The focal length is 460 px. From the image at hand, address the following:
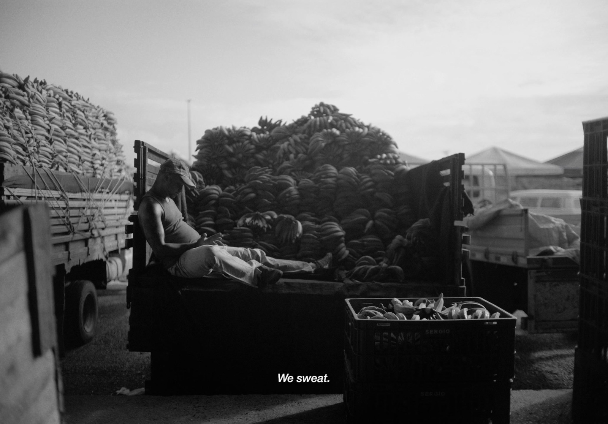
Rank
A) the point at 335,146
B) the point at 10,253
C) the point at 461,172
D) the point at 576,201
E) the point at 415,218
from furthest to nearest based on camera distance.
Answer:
the point at 576,201
the point at 335,146
the point at 415,218
the point at 461,172
the point at 10,253

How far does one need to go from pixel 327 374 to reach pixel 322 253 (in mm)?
1320

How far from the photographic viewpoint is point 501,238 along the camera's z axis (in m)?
5.56

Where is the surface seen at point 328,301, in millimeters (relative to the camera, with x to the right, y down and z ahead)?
(199, 713, 3676)

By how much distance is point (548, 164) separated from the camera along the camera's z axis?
661 inches

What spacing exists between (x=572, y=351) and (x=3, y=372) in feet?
18.5

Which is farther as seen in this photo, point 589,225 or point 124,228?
point 124,228

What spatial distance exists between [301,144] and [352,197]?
46.5 inches

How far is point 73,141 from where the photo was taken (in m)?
5.82

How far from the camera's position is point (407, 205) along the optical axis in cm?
509

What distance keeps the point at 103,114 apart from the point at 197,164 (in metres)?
2.21

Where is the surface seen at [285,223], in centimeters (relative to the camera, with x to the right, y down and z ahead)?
(-19, 12, 485)

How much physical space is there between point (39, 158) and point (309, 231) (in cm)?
305

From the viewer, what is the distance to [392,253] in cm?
431

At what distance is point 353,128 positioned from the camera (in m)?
5.96

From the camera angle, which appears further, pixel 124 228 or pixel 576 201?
pixel 576 201

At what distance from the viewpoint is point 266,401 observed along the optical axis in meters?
3.60

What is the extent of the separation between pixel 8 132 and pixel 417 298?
4283 millimetres

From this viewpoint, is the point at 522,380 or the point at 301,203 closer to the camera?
the point at 522,380

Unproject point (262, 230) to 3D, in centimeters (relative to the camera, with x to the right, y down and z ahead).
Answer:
(-44, 20, 491)

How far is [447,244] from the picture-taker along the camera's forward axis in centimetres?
395

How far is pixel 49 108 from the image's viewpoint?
18.1 feet

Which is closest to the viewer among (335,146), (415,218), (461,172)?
(461,172)
